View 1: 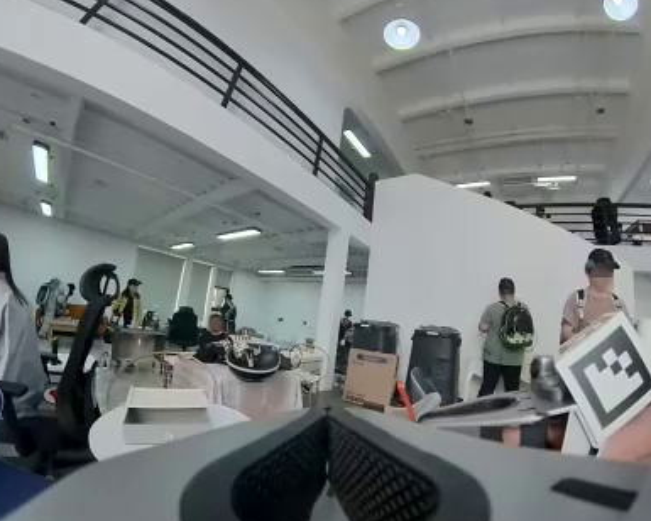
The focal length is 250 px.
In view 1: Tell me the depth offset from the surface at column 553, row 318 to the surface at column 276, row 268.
3.42 meters.

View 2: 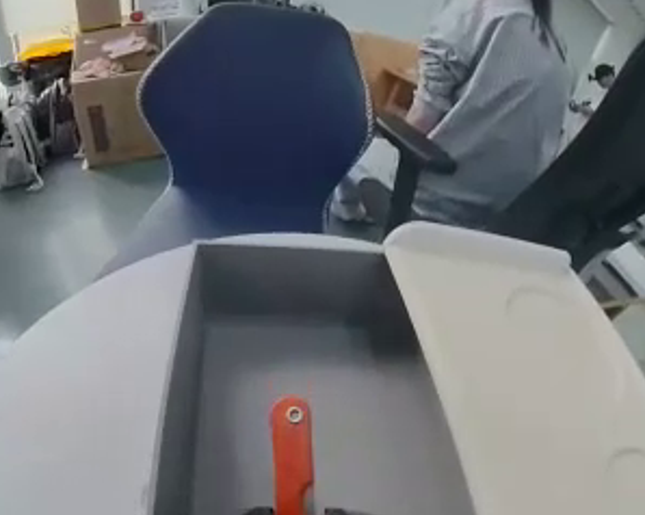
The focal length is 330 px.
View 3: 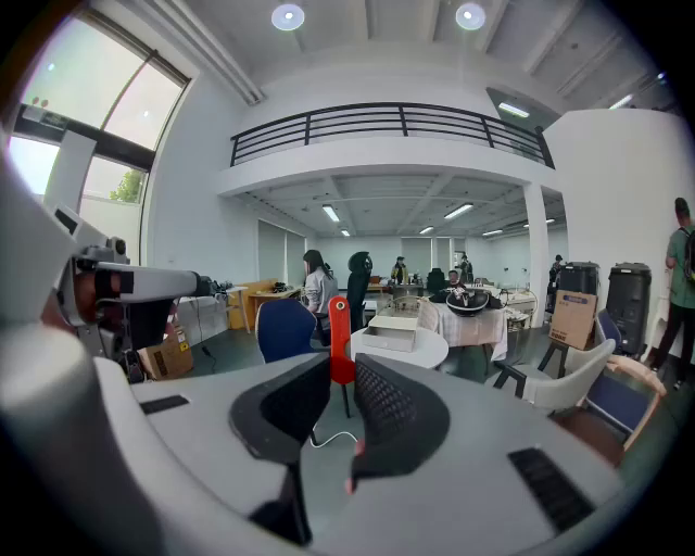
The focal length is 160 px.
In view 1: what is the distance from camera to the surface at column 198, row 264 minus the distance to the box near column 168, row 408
4.88 meters.

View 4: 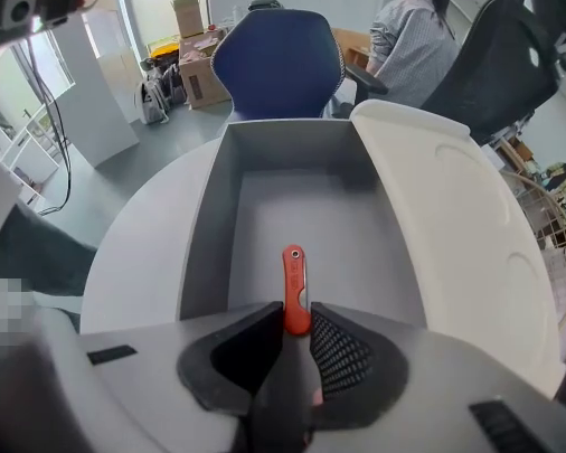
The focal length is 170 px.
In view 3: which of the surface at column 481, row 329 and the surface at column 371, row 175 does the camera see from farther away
The surface at column 371, row 175.

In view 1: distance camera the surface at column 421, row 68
4.41 meters.

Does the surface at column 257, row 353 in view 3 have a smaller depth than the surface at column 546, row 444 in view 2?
No.

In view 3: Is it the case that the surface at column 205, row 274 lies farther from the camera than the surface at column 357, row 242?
No.

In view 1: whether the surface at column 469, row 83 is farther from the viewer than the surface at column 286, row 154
Yes.

